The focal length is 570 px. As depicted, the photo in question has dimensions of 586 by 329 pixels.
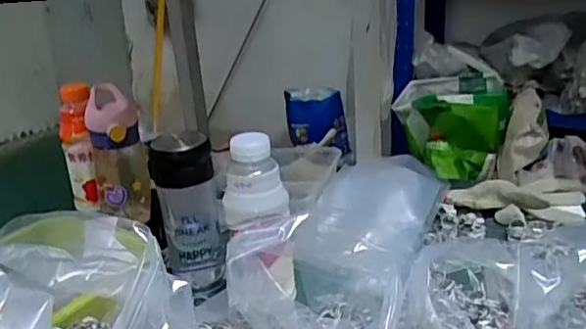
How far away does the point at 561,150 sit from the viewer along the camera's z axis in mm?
1686

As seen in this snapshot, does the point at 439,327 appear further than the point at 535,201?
No

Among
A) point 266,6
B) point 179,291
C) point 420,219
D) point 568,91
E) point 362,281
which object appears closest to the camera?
point 179,291

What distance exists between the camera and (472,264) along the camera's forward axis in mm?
575

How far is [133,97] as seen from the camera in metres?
2.677

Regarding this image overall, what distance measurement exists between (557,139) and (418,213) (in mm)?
1112

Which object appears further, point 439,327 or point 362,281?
point 362,281

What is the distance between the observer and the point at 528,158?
1601mm

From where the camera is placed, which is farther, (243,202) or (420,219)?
(420,219)

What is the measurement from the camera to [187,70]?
3.120ft

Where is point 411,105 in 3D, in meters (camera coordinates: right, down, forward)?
(0.388, -0.195, 1.861)

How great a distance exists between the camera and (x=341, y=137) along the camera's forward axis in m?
2.380

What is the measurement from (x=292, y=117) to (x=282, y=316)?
188.6 cm

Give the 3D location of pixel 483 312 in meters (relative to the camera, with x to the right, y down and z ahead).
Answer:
(0.179, 0.139, 0.531)

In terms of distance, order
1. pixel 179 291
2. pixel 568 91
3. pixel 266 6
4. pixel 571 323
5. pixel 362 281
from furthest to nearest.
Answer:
pixel 266 6, pixel 568 91, pixel 362 281, pixel 571 323, pixel 179 291

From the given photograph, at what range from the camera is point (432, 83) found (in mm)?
1839

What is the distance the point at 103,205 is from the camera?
0.802 meters

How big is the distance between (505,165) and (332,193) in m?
0.983

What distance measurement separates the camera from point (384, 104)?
0.840 meters

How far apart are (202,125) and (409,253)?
47.0 cm

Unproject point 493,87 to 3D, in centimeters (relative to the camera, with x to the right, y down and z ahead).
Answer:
(62.0, -23.8, 175.0)

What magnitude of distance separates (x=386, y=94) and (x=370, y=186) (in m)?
0.161

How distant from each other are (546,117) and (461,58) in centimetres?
30.7
